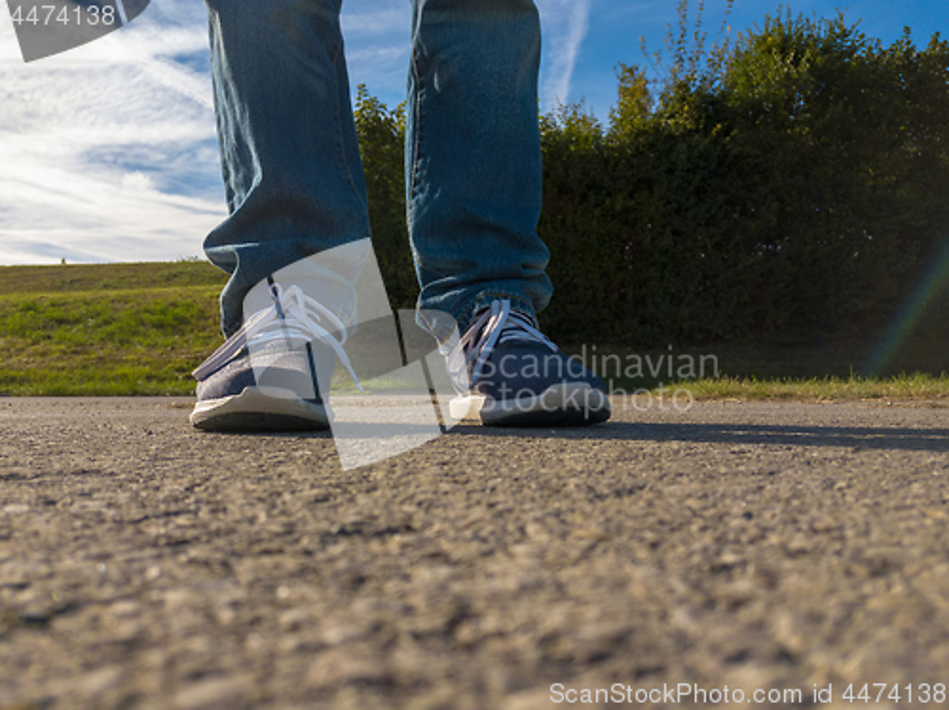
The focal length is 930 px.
Given the spot at (486, 164) and the sneaker at (272, 369), return the one closer to the camera.
Answer: the sneaker at (272, 369)
Judging from the image, how far is the white sneaker sole at (536, 407) from the sneaker at (272, 369)? No need to be exact.
Answer: 24cm
distance from camera to the white sneaker sole at (536, 407)? No need to be exact.
Answer: 84cm
Estimate depth: the spot at (340, 243). No need to be exact.
Answer: 93cm
